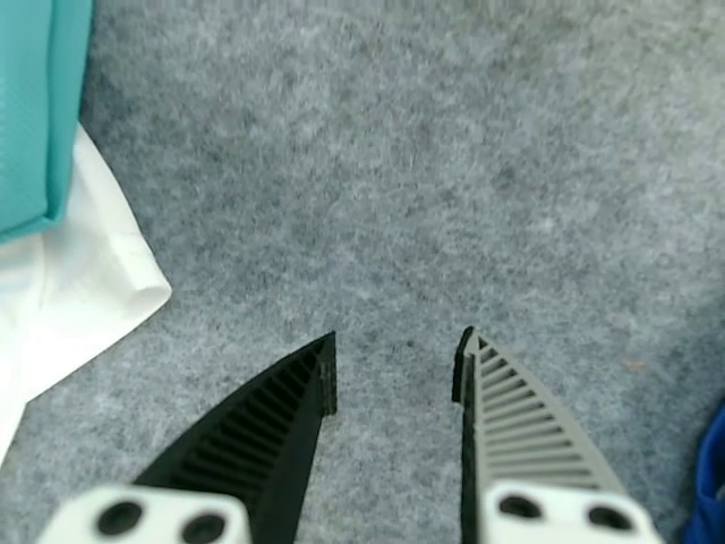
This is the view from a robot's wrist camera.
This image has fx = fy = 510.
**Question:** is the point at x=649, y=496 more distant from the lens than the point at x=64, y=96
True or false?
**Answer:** true

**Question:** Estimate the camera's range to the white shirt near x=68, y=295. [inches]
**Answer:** 5.1 in

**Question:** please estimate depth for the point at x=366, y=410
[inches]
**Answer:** 5.5 in

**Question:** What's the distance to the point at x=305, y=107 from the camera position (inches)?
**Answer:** 5.1 in

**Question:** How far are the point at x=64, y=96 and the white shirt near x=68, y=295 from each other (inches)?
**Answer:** 1.9 in

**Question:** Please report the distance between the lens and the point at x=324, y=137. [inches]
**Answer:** 5.1 in

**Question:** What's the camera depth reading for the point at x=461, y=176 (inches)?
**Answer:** 5.2 in

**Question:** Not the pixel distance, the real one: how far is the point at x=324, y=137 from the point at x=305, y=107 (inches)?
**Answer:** 0.3 in

